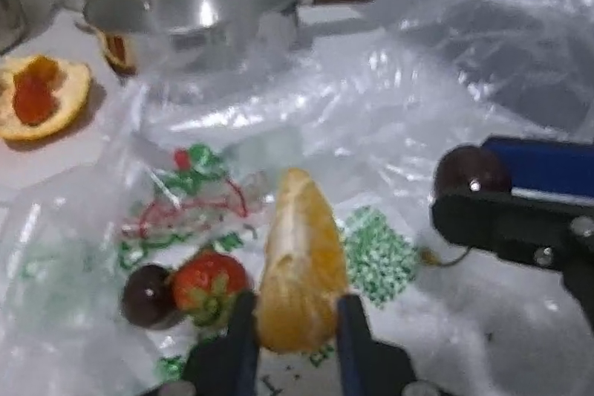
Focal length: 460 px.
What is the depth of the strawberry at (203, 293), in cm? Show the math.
Actual size ~ 3.0 cm
Edge pixels: (189, 317), (227, 255)
Size in pixels = sqrt((227 - 189)**2 + (317 - 255)**2) = 73 px
Depth = focal length * actual size / size in pixels = 460 * 3.0 / 73 = 18.9 cm
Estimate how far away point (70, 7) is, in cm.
40.7
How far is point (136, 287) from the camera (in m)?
0.18
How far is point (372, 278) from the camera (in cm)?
21.2
